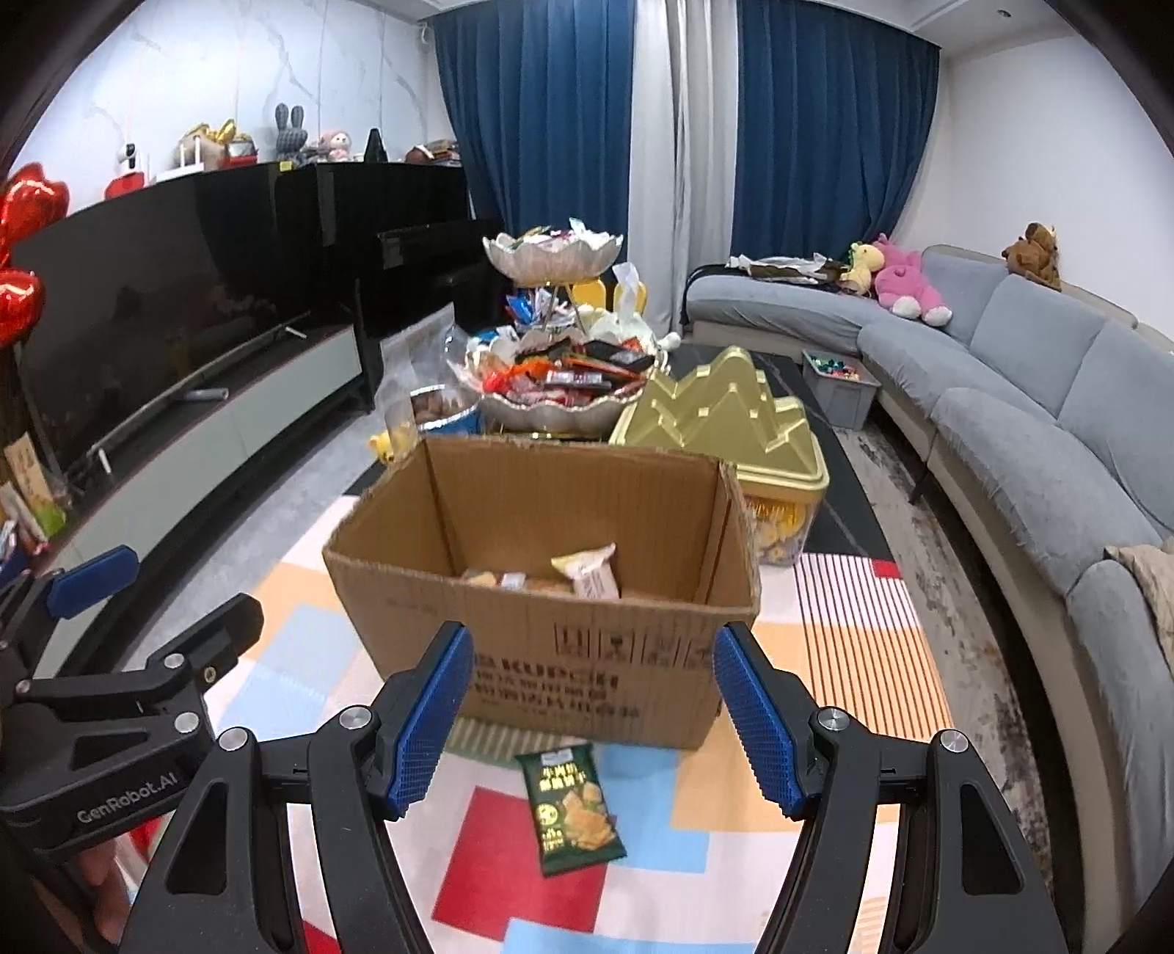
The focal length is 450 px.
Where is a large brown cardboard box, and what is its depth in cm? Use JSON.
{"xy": [625, 671], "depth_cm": 22.1}
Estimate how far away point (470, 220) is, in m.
1.907
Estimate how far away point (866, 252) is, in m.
1.822
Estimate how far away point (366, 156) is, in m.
1.412
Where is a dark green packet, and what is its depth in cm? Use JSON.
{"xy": [572, 823], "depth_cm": 22.9}
